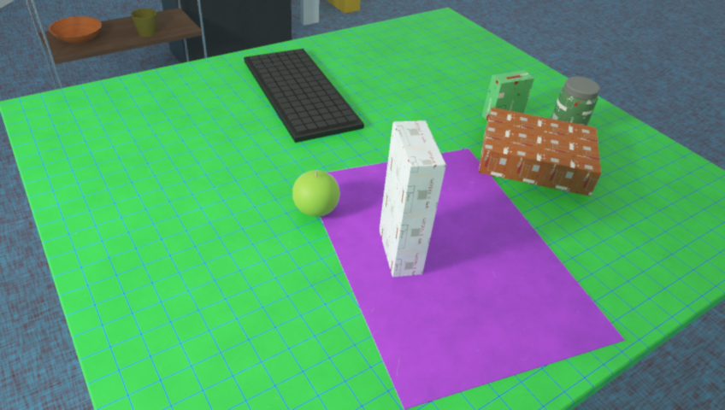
Quick one: depth of the keyboard at pixel (302, 95)?
Answer: About 1029 mm.
how far away is the box at pixel (410, 196) from the camera in this shot
Answer: About 641 mm.
need distance the keyboard at pixel (302, 95) to the jar at pixel (576, 101)
Answer: About 489 mm.
Which is more close to camera, the spot at pixel (439, 184) or the spot at pixel (209, 149)?
Answer: The spot at pixel (439, 184).
Report the depth value at the jar at pixel (576, 101).
Answer: About 963 mm.
In this picture, how far from the camera is the spot at pixel (94, 43)?
Answer: About 1995 mm.
